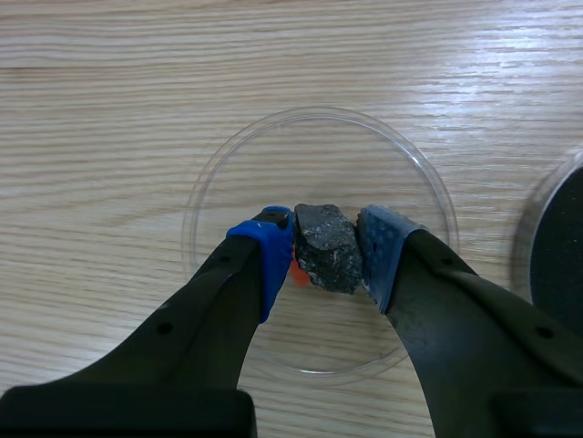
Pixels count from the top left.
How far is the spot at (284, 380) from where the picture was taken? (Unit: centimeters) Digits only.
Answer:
13.4
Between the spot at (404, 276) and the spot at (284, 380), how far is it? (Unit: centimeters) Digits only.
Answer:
6.1
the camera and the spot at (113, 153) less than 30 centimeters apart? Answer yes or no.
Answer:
yes
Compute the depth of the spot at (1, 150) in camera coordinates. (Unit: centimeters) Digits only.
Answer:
15.8
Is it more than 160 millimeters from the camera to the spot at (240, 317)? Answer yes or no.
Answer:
no
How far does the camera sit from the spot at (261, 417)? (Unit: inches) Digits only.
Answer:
5.3
